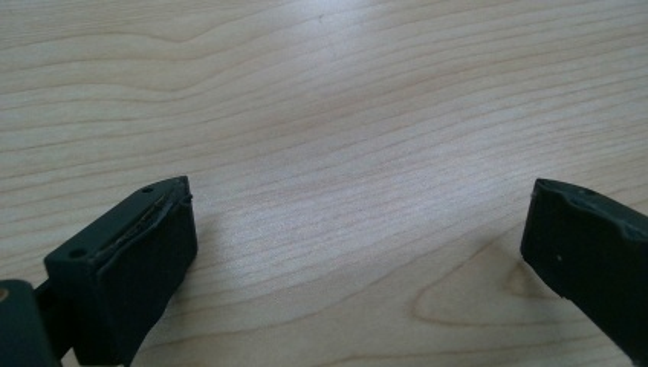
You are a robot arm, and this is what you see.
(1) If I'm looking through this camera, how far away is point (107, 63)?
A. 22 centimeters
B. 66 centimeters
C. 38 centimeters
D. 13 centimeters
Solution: D
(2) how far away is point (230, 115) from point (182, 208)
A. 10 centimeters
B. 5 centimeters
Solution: B
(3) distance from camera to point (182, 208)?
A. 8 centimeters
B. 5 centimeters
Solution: A
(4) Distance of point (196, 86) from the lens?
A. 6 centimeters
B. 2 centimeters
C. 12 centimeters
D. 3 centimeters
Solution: C
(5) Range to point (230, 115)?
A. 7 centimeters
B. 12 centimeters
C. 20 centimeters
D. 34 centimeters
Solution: B
